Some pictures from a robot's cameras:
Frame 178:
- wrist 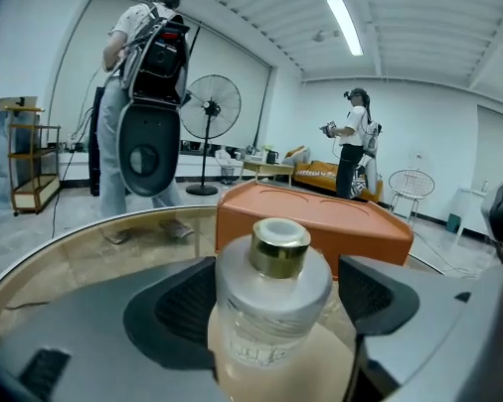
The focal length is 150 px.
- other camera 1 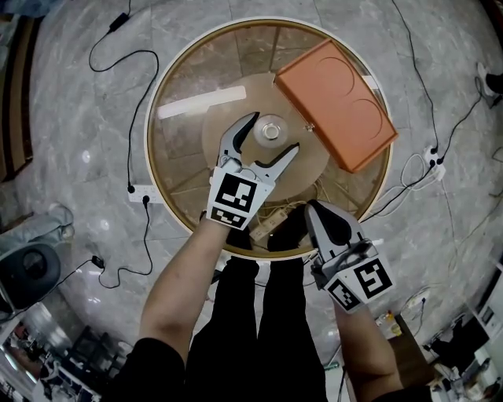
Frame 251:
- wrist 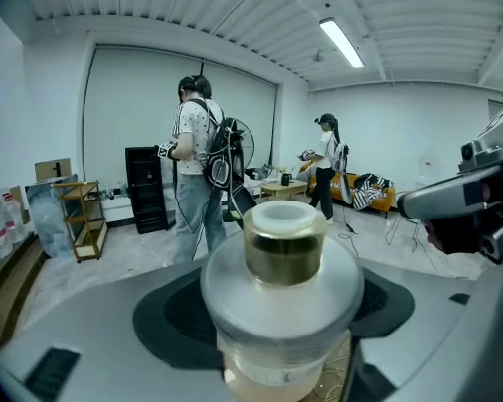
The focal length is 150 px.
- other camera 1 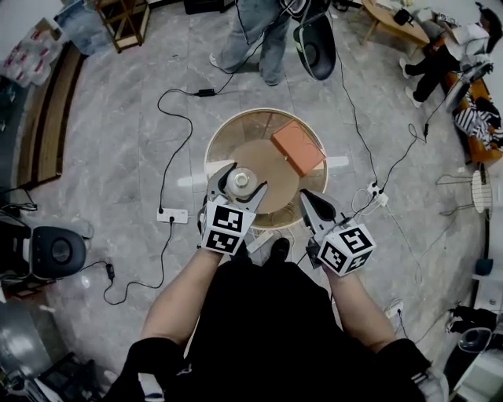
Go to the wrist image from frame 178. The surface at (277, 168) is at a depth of 219cm.
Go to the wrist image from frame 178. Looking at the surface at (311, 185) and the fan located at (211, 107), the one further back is the surface at (311, 185).
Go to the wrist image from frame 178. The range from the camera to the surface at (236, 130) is 279cm.
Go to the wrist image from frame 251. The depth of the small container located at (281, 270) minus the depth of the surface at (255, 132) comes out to -295cm.
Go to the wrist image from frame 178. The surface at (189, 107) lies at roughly 157cm from the camera.
